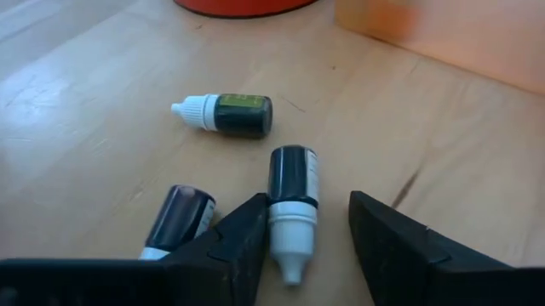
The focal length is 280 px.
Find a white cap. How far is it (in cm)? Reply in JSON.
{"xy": [196, 109], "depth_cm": 12.6}
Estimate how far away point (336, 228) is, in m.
0.104
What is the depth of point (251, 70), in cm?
16.2
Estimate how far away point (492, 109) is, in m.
0.132
